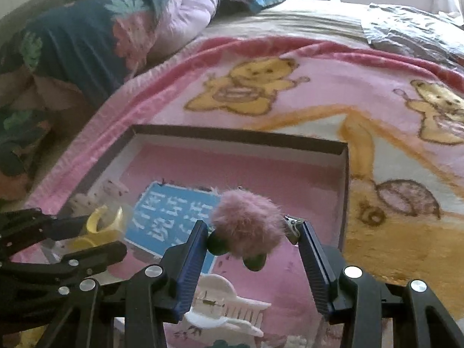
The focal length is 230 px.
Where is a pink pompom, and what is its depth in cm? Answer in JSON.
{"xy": [247, 220], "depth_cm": 10.8}
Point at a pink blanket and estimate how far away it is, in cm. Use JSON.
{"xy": [421, 210], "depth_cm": 19.0}
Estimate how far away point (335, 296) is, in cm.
6.5
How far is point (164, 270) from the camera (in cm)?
7.1
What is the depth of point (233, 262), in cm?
18.7
